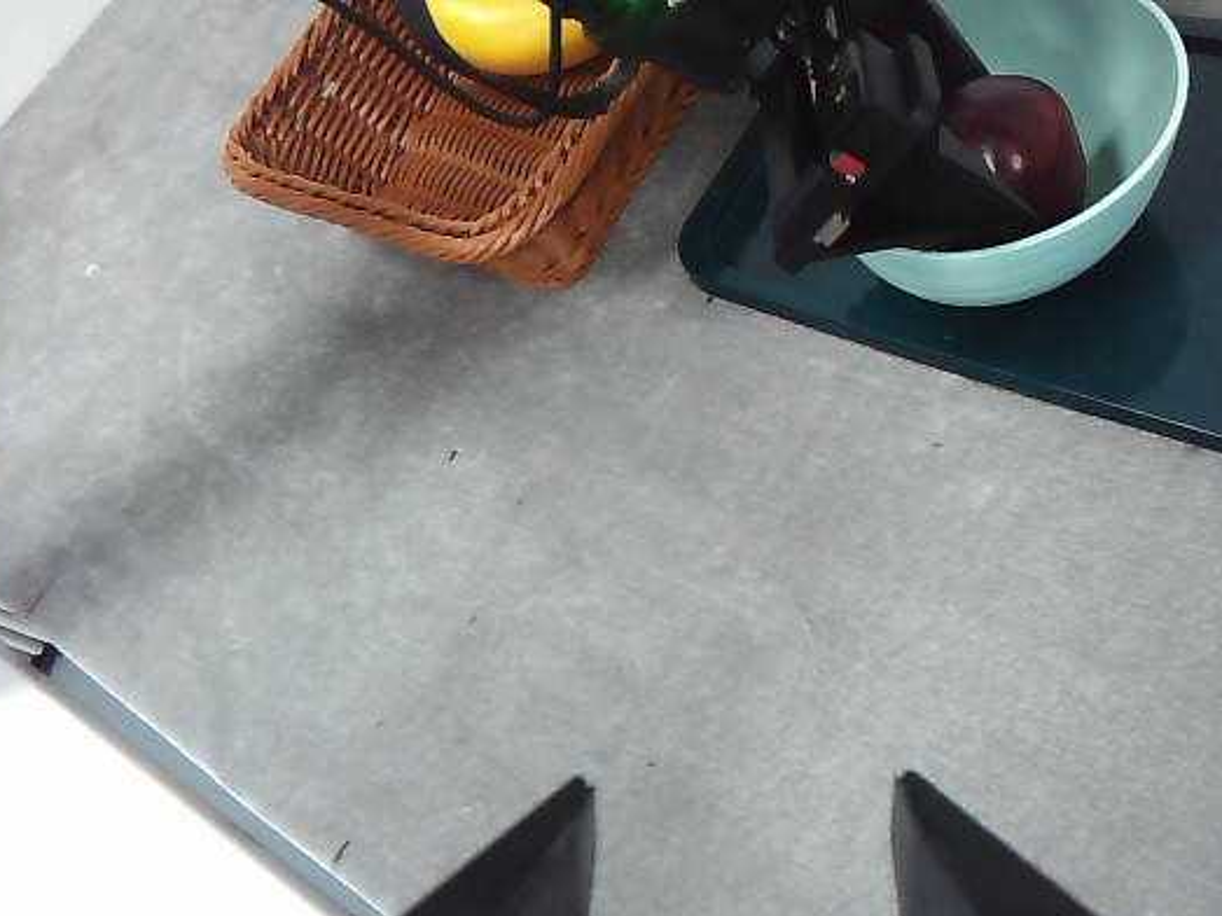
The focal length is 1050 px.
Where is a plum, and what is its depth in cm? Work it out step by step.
Location: (1024, 136)
Opposite edges: (973, 82), (1084, 192)
Apparent size = sqrt((1084 - 973)^2 + (192 - 82)^2) = 156 px
True size ≈ 4.9 cm
Depth = focal length * true size / apparent size = 1050 * 4.9 / 156 = 33.0 cm
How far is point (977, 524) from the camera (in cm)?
34.2
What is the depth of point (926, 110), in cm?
29.2
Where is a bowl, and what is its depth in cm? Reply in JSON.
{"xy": [1071, 232], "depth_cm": 30.7}
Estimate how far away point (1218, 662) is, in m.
0.30
